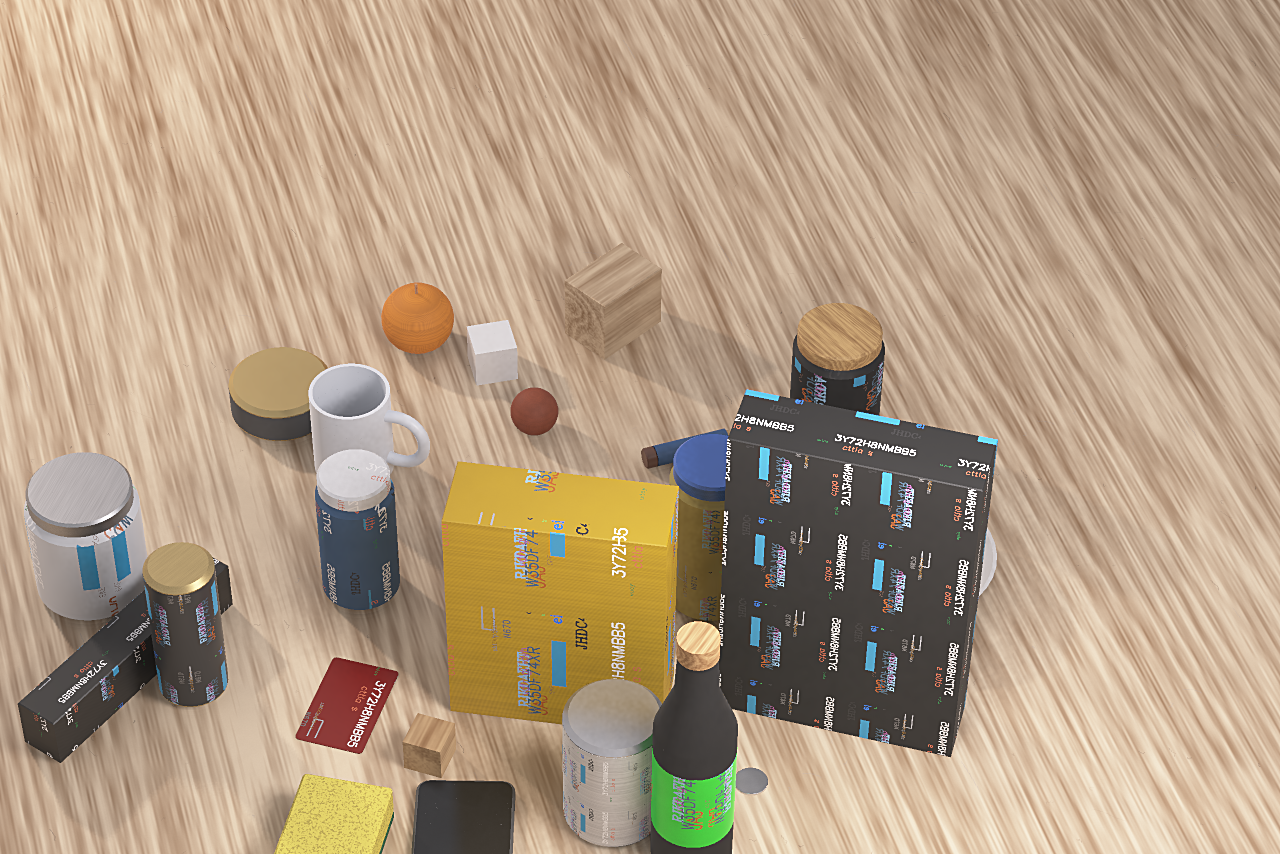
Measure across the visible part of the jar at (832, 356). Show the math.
Actual span ≈ 7.3 cm
Edge pixels: (792, 353), (883, 361)
Apparent span = √((883 − 792)² + (361 − 353)²) = 91 px
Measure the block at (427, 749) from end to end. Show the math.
Actual span ≈ 4.2 cm
Edge pixels: (421, 772), (436, 718)
Apparent span = √((436 − 421)² + (772 − 718)²) = 56 px
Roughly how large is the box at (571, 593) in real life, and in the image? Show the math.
Actual span ≈ 16.9 cm
Edge pixels: (445, 590), (675, 596)
Apparent span = √((675 − 445)² + (596 − 590)²) = 230 px
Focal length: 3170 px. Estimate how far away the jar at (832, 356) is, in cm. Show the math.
Distance from the camera = focal length × actual span ÷ apparent span = 3170 × 7.3 ÷ 91 = 254.3 cm
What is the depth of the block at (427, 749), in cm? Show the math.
Distance from the camera = focal length × actual span ÷ apparent span = 3170 × 4.2 ÷ 56 = 237.8 cm
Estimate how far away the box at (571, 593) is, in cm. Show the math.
Distance from the camera = focal length × actual span ÷ apparent span = 3170 × 16.9 ÷ 230 = 232.9 cm
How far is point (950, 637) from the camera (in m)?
2.30
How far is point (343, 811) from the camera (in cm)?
230.4
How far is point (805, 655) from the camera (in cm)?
235.4
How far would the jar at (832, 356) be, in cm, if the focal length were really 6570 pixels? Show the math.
Distance from the camera = focal length × actual span ÷ apparent span = 6570 × 7.3 ÷ 91 = 527.0 cm
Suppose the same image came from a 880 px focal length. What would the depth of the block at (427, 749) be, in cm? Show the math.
Distance from the camera = focal length × actual span ÷ apparent span = 880 × 4.2 ÷ 56 = 66.0 cm
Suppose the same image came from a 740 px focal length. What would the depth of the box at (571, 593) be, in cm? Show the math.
Distance from the camera = focal length × actual span ÷ apparent span = 740 × 16.9 ÷ 230 = 54.4 cm
